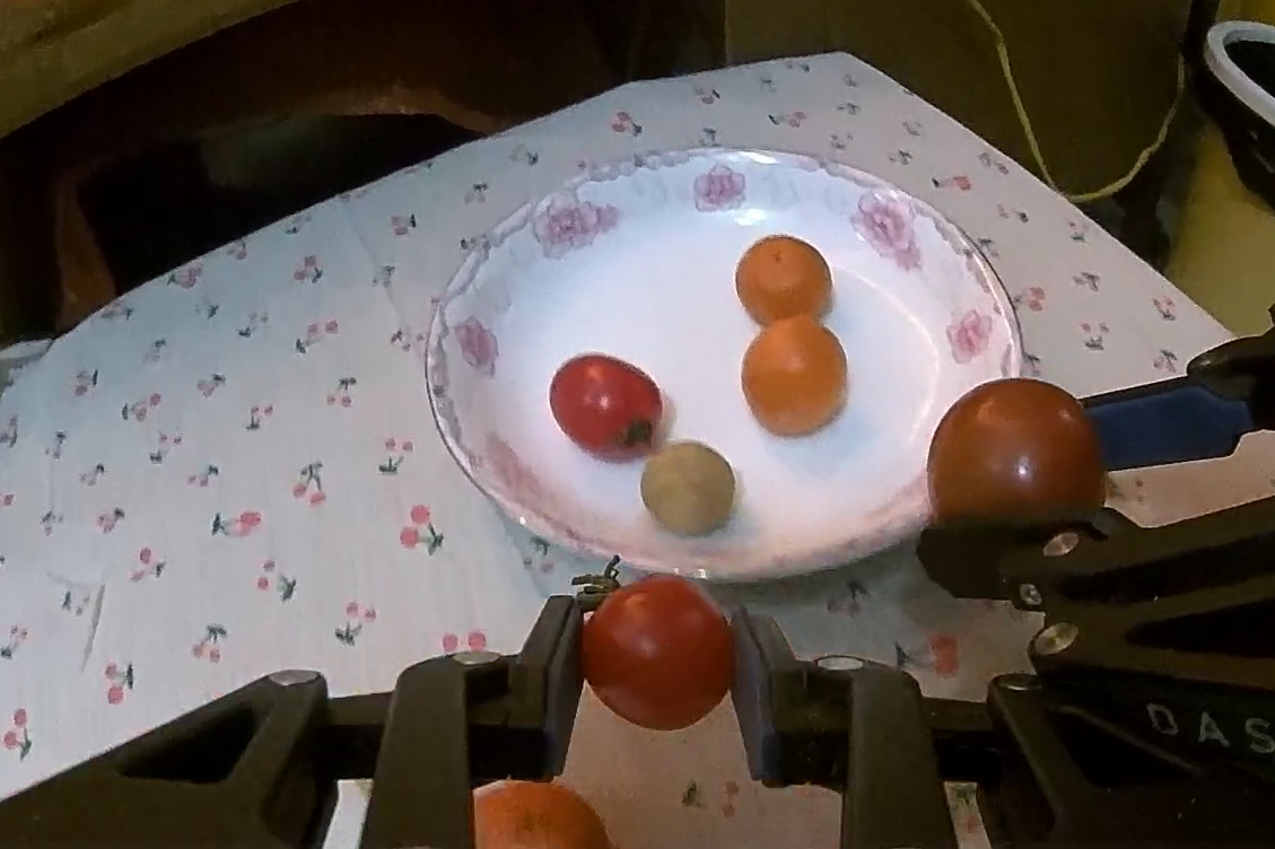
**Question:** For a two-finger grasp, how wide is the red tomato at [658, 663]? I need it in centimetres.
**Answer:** 2.6 centimetres

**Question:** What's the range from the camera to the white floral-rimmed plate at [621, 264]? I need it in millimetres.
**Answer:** 296 millimetres

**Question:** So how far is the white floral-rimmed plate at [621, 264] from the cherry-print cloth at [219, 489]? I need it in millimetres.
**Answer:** 161 millimetres

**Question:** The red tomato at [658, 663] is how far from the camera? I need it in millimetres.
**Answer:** 135 millimetres

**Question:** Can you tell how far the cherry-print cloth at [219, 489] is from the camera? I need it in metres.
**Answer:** 0.255 metres

